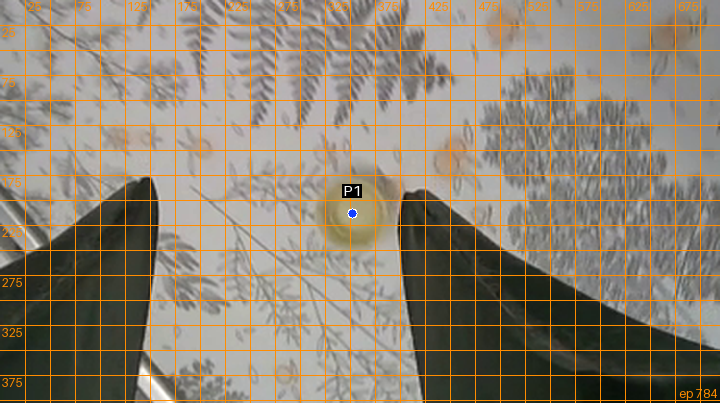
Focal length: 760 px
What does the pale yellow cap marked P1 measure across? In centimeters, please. 3.0
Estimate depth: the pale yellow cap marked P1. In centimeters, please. 32.7
